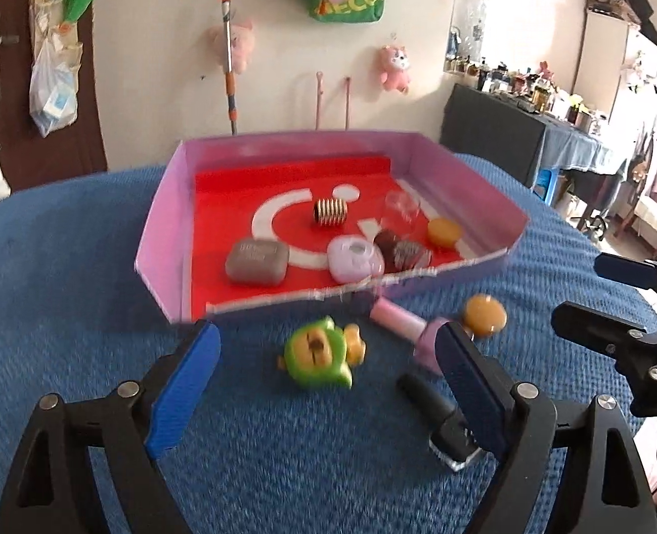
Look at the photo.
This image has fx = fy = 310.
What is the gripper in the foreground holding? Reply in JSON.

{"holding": null}

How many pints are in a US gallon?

There are 8 pints in a US gallon.

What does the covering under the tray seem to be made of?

Textured woven fabric

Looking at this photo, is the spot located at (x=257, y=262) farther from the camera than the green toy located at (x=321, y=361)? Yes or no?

yes

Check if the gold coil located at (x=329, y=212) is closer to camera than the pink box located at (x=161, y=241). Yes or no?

no

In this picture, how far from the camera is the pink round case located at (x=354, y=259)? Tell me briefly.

Approximately 24.5 centimeters.

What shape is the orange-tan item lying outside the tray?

Round, like a disc

